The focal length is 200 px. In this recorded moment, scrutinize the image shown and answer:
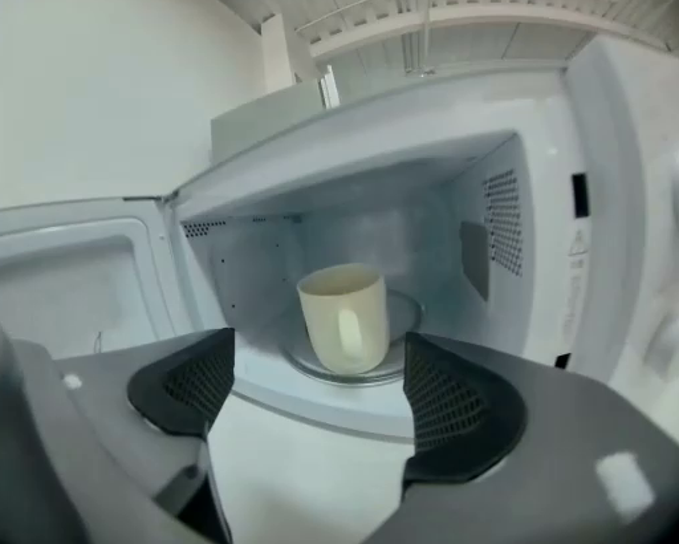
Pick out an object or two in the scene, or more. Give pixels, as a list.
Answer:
- glass turntable (399, 362)
- cream cup (346, 320)

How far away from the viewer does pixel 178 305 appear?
0.567 feet

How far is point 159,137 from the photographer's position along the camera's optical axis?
0.483m

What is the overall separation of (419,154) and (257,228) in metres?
0.269

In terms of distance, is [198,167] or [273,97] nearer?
[273,97]

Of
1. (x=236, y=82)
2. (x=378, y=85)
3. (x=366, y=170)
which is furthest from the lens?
(x=378, y=85)

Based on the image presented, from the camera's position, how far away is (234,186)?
12.7 cm

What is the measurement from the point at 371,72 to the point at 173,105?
9.018ft

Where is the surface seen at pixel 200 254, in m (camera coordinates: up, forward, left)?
(0.016, 0.192, 0.153)

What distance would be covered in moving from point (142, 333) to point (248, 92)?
4.964 ft

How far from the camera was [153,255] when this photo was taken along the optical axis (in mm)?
146

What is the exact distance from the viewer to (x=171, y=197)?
15.4 cm

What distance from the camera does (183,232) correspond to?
0.551 ft

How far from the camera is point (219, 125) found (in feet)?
1.924

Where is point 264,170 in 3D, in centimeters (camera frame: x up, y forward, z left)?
(6.6, 11.4, 4.9)

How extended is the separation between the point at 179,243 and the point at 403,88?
22.8cm

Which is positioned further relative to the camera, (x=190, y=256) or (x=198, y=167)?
(x=198, y=167)

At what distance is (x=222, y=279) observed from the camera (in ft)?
0.754
